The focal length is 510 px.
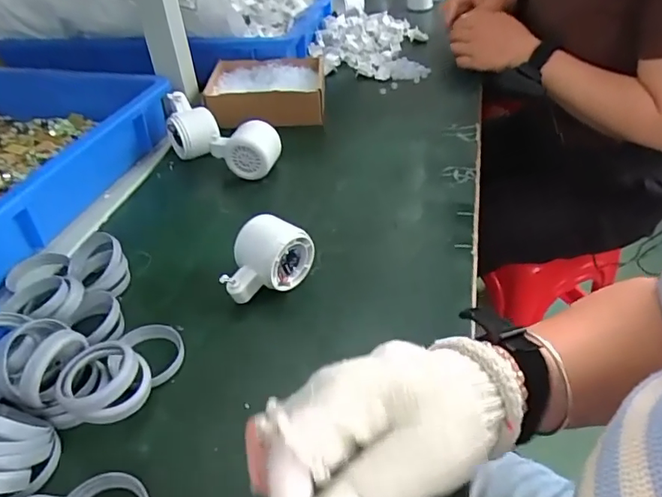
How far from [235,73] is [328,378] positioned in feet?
2.195

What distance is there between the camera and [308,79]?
30.83 inches

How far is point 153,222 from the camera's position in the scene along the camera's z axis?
0.571 m

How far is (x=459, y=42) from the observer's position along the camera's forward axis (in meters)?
0.806

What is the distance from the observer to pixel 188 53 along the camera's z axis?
0.745m

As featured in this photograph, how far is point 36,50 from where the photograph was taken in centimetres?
94.5

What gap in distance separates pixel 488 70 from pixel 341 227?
0.442m

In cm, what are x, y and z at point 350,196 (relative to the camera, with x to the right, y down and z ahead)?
(2.2, -6.0, 57.8)

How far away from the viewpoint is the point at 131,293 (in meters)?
0.490

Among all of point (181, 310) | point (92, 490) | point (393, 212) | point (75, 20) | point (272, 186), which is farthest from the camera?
point (75, 20)

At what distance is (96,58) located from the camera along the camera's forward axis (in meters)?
0.910

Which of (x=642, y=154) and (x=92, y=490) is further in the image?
(x=642, y=154)

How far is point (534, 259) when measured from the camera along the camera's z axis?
0.888 metres

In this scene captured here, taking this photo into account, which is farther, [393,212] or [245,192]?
[245,192]

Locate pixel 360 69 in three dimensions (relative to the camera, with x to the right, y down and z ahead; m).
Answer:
(0.053, -0.319, 0.902)

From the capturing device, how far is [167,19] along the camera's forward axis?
69.6 cm

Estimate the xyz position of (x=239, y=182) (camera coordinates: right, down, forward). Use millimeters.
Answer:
(-114, -82, 626)

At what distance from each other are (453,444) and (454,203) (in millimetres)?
372

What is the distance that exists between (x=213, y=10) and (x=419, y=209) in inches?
19.78

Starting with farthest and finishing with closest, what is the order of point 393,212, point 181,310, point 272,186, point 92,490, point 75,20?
point 75,20, point 272,186, point 393,212, point 181,310, point 92,490

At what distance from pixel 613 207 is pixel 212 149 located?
648 mm

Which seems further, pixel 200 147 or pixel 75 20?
pixel 75 20

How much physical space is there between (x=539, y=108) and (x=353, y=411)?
29.04 inches
